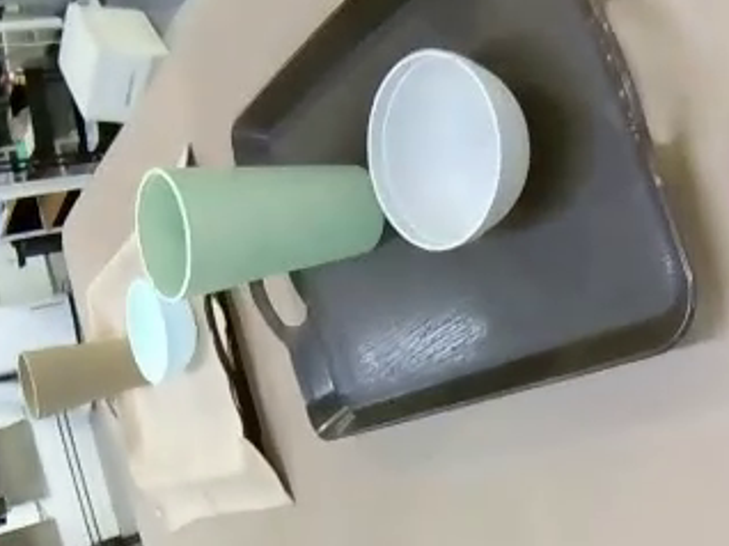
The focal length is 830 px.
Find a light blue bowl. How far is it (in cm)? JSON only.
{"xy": [161, 329], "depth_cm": 84.6}
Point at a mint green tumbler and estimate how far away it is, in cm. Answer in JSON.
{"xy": [218, 230], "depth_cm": 49.6}
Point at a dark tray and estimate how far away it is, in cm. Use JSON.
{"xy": [574, 287], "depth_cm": 46.9}
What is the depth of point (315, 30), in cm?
56.3
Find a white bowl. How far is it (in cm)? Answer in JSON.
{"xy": [448, 127], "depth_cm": 50.3}
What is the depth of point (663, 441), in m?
0.448
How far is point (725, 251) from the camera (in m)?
0.391
